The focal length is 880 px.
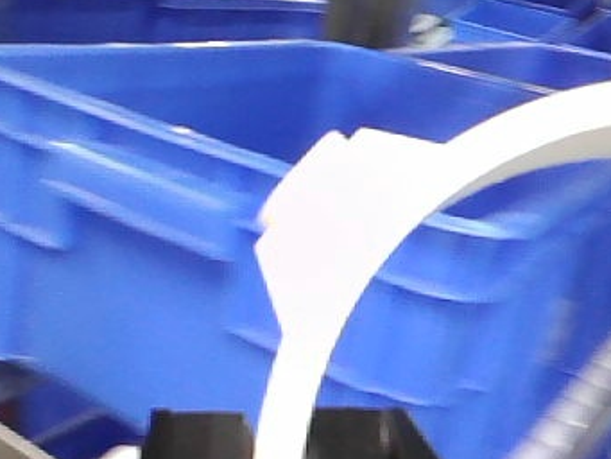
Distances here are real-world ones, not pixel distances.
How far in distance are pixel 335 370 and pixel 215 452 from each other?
28.1 cm

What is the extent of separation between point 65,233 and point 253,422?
139 mm

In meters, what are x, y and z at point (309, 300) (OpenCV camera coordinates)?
(0.001, 0.013, 0.166)

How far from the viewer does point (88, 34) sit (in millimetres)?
882

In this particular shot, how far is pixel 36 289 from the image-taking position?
47.8 centimetres

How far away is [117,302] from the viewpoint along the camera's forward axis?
44.4 centimetres

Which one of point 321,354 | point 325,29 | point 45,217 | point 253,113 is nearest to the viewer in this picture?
point 321,354

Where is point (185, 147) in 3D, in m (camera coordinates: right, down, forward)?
(-0.054, -0.037, 0.398)

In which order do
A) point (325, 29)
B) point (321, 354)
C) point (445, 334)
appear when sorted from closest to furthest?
1. point (321, 354)
2. point (445, 334)
3. point (325, 29)

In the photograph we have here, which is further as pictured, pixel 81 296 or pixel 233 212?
pixel 81 296

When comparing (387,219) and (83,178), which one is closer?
(387,219)

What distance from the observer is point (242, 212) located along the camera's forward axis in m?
0.38

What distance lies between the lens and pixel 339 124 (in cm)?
80.3

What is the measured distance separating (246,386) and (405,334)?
3.40 inches

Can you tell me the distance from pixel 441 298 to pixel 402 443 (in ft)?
0.82

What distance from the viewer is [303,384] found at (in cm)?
13.8

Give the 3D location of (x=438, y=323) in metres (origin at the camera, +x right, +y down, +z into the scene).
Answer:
(0.053, 0.038, 0.357)

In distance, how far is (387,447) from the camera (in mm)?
107

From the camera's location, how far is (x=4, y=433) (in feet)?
1.38

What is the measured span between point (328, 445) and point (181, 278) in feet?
1.03

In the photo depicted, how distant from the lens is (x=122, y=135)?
41.6 cm

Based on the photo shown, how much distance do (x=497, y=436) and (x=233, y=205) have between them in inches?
7.44

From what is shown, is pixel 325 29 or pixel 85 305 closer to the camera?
pixel 85 305
